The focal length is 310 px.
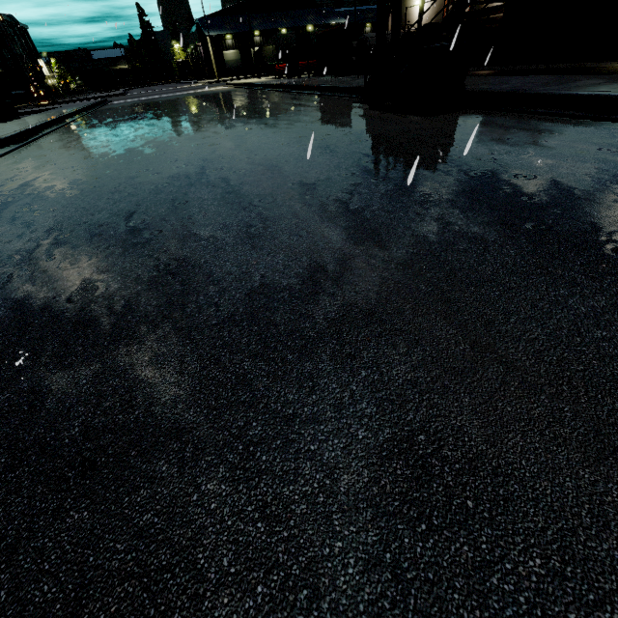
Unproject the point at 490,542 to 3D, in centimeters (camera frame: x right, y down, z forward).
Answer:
(54, 70, 93)

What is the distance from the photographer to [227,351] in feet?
5.49

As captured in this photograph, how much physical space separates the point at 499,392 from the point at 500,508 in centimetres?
47

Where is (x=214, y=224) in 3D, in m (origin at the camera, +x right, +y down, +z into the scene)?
(-0.94, -0.84, 3.09)

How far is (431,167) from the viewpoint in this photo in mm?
3832

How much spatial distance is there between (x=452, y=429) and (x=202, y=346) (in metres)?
1.29

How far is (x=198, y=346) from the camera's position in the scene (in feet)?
5.67

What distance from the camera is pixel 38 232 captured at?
11.2 feet

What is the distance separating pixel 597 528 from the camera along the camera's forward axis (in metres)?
0.93

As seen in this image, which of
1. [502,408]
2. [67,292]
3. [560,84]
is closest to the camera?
[502,408]

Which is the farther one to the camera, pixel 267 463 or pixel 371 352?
pixel 371 352

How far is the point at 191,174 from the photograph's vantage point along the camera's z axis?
475cm

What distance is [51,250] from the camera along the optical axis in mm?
2982

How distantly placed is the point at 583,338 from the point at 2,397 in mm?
2914

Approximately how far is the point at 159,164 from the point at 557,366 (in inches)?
247

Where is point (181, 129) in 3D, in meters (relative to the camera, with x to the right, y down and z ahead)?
(-3.67, -5.13, 8.85)

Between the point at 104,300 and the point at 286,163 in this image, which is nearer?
the point at 104,300

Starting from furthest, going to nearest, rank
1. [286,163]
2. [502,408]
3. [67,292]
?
[286,163] > [67,292] > [502,408]

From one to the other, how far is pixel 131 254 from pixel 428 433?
8.94 ft

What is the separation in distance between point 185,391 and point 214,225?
2.03m

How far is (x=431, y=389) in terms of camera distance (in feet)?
4.47

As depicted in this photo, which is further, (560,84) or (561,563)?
(560,84)

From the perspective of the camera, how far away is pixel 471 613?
82 cm
